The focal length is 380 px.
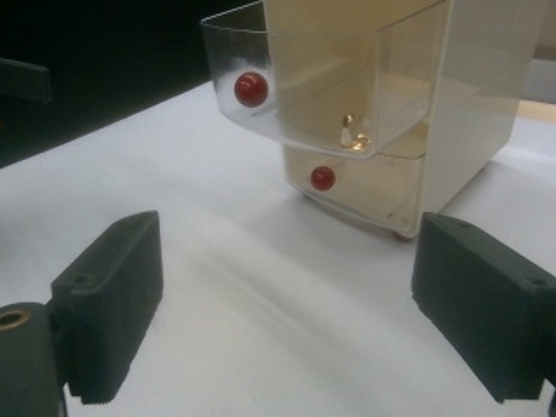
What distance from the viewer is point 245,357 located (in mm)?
225

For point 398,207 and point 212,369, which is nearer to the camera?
point 212,369

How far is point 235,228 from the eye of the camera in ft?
1.052

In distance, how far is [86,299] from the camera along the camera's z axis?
6.1 cm

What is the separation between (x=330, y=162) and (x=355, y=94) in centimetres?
10.5

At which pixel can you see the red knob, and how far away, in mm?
(251, 87), 186 mm

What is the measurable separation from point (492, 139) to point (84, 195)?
0.388 meters

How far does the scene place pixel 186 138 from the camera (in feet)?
1.555

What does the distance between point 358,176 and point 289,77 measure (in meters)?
0.101

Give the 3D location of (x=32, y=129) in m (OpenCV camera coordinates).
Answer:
(-0.581, -0.187, 0.848)

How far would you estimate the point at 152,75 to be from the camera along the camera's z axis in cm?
97.5

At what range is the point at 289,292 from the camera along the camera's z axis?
0.261 meters

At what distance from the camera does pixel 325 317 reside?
0.242 meters

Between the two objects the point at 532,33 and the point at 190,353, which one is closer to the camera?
the point at 190,353

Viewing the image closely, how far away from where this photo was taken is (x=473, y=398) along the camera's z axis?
196 mm

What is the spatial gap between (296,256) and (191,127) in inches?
11.24

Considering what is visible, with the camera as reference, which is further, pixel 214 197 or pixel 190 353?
pixel 214 197

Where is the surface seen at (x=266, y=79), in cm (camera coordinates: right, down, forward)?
(-0.6, -6.4, 18.8)
